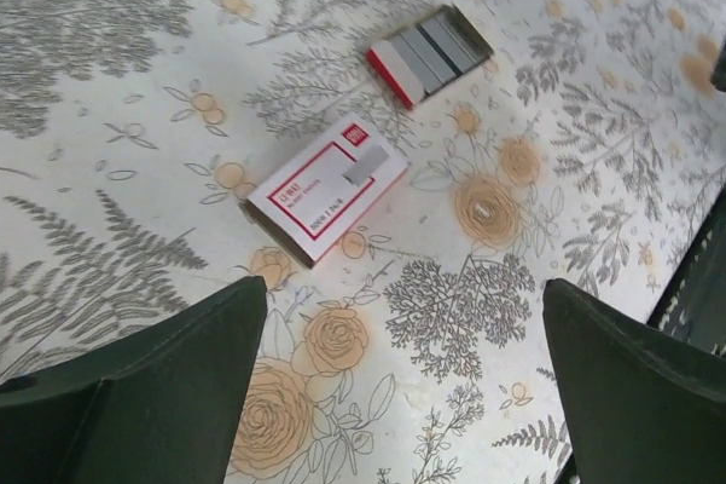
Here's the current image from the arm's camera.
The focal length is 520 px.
<question>Determine the left-right offset of the box seen at [324, 186] from the fingertips. I need it in metres. Count right as positive.</question>
<answer>-0.036</answer>
<question>Robot self-check: advance 0.2 m in gripper direction; still short of the box seen at [324, 186]? (Y/N)</question>
<answer>N</answer>
